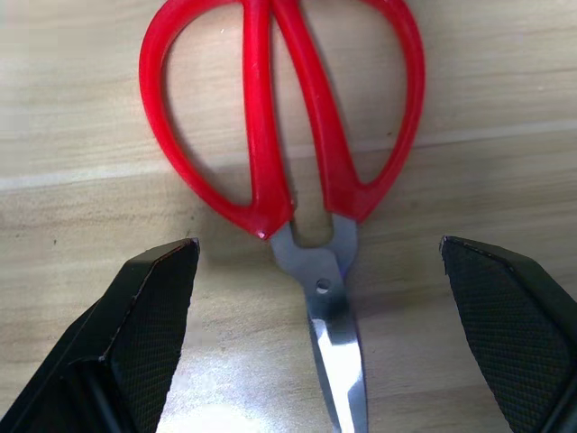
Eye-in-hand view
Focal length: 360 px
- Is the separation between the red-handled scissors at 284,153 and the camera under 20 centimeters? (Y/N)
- Y
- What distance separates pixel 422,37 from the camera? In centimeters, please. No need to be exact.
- 12 centimeters
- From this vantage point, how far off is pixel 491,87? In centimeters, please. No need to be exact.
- 12 centimeters
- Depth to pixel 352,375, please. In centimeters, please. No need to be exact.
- 11 centimeters
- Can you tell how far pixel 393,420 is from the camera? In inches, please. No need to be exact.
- 5 inches
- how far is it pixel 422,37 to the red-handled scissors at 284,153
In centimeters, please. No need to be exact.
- 6 centimeters
